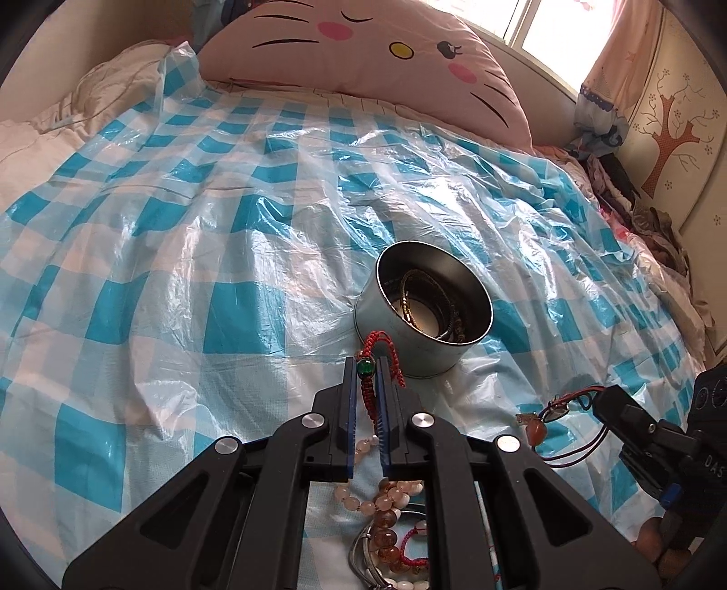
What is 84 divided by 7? 12
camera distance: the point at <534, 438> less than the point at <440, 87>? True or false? true
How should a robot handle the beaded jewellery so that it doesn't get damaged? Grip it lightly and don't pull hard
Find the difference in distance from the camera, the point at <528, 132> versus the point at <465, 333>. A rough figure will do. 20 inches
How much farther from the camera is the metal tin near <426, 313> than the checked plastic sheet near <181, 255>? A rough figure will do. 2 inches
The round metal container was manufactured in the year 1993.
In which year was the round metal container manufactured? 1993
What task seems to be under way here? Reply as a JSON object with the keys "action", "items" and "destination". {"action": "pick and place", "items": "bracelets", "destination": "metal tin"}
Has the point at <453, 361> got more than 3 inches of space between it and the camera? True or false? true
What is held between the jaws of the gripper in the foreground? A red braided bracelet with a green bead
